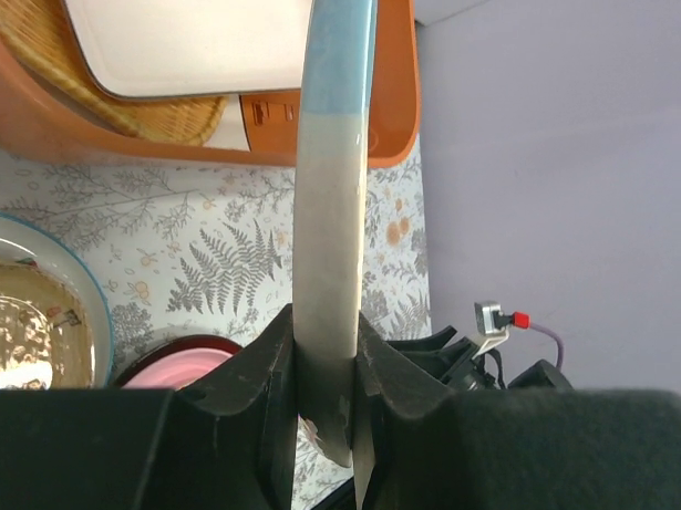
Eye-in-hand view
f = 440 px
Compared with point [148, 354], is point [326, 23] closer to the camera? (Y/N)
Y

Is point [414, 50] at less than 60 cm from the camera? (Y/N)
Y

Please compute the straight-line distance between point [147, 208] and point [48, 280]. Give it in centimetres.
11.8

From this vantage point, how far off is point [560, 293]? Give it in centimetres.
72.4

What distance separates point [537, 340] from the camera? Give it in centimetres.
75.4

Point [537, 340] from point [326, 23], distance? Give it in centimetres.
76.6

